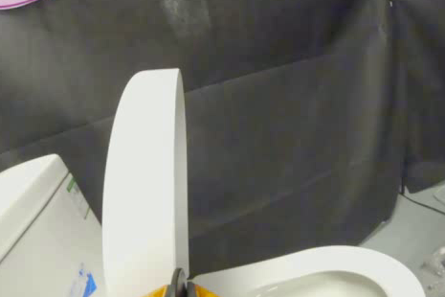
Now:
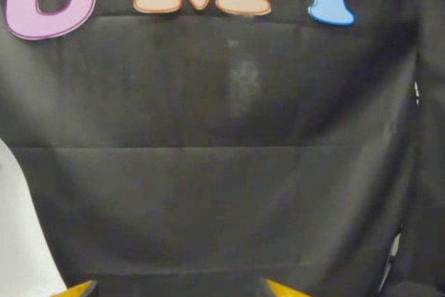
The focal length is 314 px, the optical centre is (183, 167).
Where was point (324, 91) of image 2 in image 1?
[329, 6]
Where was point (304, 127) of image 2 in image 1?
[321, 41]
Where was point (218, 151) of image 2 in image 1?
[259, 79]
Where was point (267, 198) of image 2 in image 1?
[310, 113]
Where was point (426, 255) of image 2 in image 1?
[431, 134]
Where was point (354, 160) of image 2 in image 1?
[365, 64]
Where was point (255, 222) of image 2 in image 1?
[306, 138]
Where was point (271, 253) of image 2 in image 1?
[324, 161]
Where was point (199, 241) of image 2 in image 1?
[266, 171]
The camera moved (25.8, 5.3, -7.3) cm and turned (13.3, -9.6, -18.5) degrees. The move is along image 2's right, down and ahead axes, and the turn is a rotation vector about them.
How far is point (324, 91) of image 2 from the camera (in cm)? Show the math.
Same point in image 1: (329, 6)
Lens distortion: too large to triangulate
Estimated depth ≈ 76.3 cm
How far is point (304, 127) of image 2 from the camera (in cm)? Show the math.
Same point in image 1: (321, 41)
Lens distortion: too large to triangulate
Estimated depth ≈ 78.7 cm
